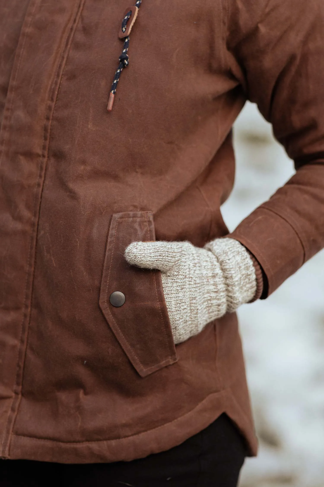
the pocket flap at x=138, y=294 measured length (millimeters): 172
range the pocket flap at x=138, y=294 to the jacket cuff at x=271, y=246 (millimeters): 174
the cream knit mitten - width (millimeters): 113
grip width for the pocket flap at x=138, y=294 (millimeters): 68
